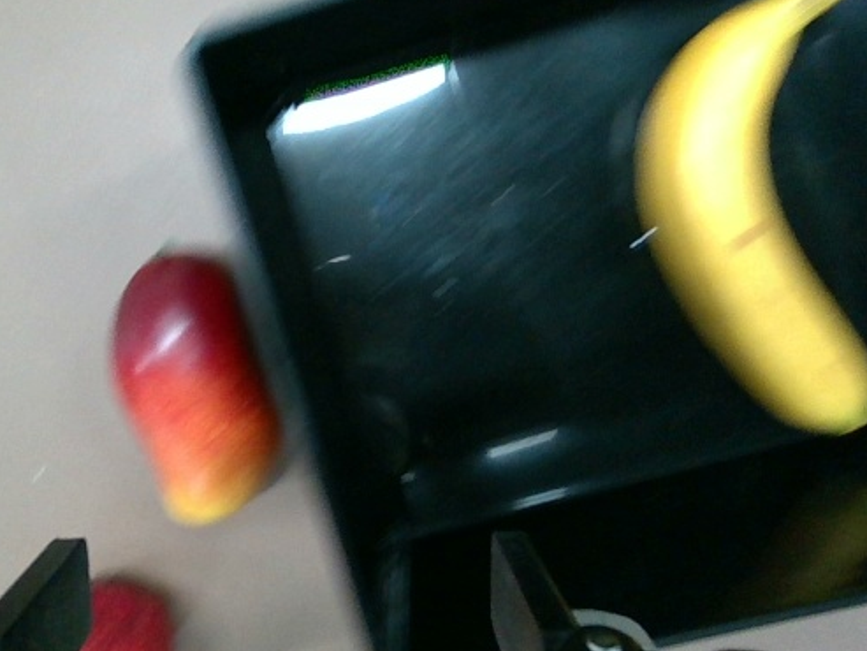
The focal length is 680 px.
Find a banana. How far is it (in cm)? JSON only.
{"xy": [741, 277], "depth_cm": 27.3}
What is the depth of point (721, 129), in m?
0.267
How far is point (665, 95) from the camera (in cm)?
27.9
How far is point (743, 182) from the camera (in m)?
0.270
